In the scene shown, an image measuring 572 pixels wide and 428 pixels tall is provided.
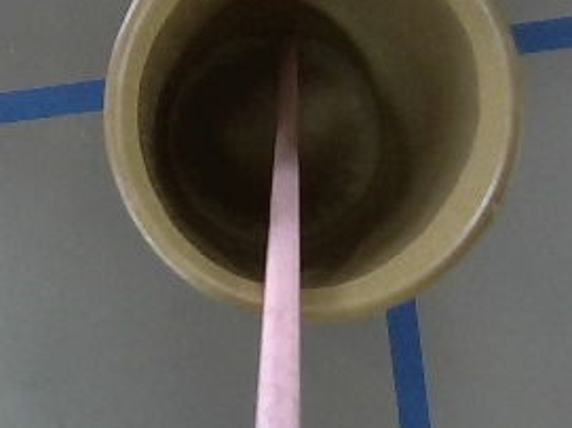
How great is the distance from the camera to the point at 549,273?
32.6 centimetres

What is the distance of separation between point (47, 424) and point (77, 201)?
0.074 metres

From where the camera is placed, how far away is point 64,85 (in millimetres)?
312

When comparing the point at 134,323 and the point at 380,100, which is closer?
the point at 380,100

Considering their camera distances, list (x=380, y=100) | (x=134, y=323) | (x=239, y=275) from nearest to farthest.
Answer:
(x=239, y=275)
(x=380, y=100)
(x=134, y=323)

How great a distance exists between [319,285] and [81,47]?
0.148 metres

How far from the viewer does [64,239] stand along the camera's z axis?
314 mm

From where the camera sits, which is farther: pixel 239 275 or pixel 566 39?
pixel 566 39

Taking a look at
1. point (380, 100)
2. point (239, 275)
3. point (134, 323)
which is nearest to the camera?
point (239, 275)

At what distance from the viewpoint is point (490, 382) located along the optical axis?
0.326 metres

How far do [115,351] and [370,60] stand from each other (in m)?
0.123

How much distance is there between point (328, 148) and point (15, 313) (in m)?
0.114

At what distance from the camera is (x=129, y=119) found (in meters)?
0.194

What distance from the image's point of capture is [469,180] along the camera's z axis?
7.87 inches

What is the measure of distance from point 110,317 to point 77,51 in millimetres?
87

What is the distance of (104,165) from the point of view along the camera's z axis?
0.314 metres

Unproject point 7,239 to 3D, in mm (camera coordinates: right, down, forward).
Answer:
(-91, 8, 313)

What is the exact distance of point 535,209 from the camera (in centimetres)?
32.5

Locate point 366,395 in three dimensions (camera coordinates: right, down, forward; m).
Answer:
(0.026, 0.059, 0.323)

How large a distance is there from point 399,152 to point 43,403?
0.140 metres

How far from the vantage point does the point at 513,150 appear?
196 millimetres

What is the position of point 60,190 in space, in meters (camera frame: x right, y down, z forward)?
(-0.073, -0.008, 0.313)
